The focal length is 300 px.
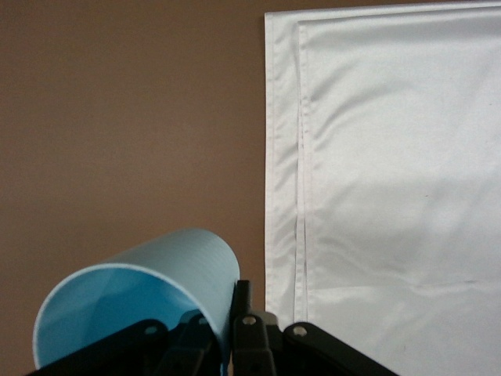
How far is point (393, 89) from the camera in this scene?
1.295 ft

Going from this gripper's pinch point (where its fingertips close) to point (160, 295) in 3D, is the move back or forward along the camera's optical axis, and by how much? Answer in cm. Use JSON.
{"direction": "forward", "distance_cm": 2.1}

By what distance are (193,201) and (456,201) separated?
0.35 m

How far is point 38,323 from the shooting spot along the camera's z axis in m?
0.12

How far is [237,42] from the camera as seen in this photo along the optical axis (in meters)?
0.40

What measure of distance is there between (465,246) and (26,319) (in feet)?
2.09

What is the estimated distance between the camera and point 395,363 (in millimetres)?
421

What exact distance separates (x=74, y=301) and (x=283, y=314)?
13.39 inches

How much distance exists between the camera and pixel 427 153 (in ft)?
1.31

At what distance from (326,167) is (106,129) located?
1.016 feet

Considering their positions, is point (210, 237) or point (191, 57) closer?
point (210, 237)

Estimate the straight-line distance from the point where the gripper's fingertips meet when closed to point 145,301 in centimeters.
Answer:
5.4

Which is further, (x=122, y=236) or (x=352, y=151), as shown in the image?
(x=122, y=236)

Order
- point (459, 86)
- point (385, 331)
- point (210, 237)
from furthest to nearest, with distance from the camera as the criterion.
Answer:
point (385, 331), point (459, 86), point (210, 237)

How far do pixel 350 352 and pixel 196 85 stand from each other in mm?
385

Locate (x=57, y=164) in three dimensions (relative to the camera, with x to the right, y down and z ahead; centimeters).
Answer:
(-28.1, -3.9, 43.2)

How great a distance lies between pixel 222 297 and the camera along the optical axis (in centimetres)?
13.4

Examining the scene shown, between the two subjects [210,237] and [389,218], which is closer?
[210,237]

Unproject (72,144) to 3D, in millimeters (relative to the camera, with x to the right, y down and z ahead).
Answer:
(-257, -67, 429)

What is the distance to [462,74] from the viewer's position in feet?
1.27

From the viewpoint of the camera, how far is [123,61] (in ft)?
1.36

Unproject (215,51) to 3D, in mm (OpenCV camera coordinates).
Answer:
(-50, -189, 407)

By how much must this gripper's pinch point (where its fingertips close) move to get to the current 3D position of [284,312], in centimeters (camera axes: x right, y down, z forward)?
(5.5, 10.8, 26.1)

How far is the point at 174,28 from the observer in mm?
408

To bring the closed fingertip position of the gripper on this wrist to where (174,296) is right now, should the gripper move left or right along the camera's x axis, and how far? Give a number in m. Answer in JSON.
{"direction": "left", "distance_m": 0.039}

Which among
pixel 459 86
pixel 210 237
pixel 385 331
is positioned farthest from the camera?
pixel 385 331

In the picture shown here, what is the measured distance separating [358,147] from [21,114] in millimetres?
475
